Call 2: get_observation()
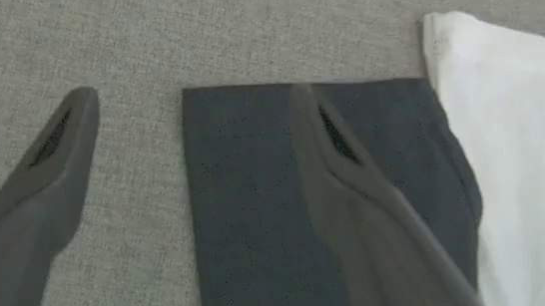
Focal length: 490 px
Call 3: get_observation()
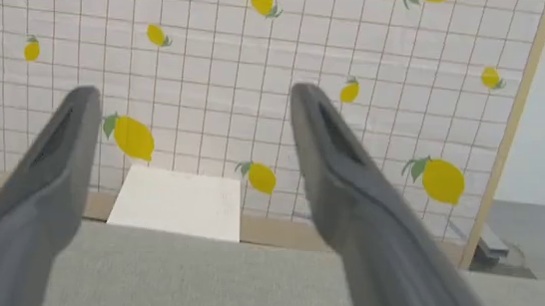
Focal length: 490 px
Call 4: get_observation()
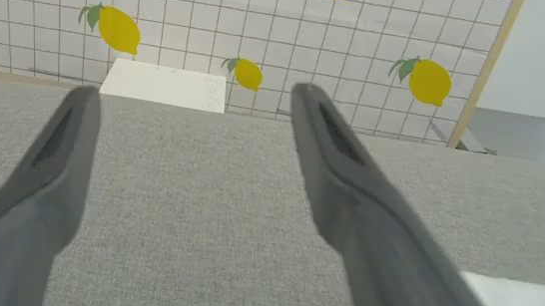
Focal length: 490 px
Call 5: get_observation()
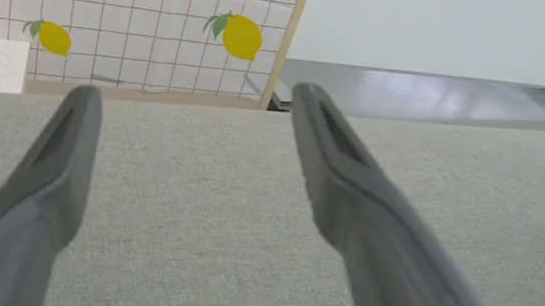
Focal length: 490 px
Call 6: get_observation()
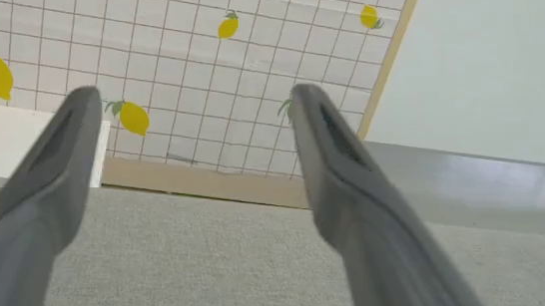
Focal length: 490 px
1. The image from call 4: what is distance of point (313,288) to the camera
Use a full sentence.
The camera is separated from point (313,288) by 11.7 in.
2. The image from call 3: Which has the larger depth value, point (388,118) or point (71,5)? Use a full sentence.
Seen from the camera, of point (388,118) and point (71,5) the further one is point (388,118).
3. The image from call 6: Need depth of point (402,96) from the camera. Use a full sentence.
Looking through the camera, point (402,96) is about 46.2 in away.
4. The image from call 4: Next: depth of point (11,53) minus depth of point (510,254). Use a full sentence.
Behind point (510,254), at a greater camera distance, sits point (11,53), by 20.9 in.
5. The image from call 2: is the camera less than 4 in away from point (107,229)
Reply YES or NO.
NO
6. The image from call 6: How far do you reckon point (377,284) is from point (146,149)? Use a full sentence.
The straight-line distance between point (377,284) and point (146,149) is 33.6 in.
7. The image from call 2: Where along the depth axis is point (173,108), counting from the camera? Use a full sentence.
Looking through the camera, point (173,108) is about 7.5 in away.
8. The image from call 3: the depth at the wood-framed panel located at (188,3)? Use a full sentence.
The estimated depth of the wood-framed panel located at (188,3) from the camera is 32.7 in.
